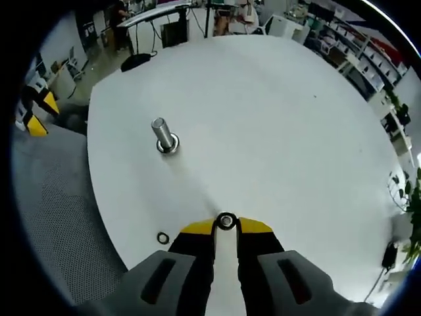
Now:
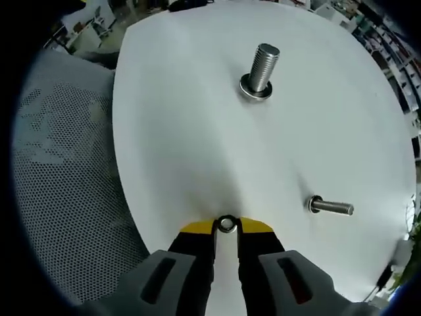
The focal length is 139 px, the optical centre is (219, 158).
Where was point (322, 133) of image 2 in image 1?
[232, 162]
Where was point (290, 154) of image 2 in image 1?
[199, 187]
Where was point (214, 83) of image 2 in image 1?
[145, 146]
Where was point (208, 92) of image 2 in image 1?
[142, 153]
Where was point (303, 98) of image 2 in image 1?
[213, 137]
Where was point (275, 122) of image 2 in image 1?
[186, 166]
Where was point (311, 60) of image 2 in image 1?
[230, 94]
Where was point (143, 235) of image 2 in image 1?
[118, 252]
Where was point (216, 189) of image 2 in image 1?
[152, 218]
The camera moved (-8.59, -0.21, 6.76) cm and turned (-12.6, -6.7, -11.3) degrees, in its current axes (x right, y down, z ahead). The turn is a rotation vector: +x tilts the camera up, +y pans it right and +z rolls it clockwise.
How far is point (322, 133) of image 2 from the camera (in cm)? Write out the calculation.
In image 1: (232, 162)
Lens distortion: too large to triangulate
Estimated depth ≈ 14.3 cm
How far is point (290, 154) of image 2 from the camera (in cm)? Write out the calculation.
In image 1: (199, 187)
Lens distortion: too large to triangulate
Estimated depth ≈ 13.8 cm
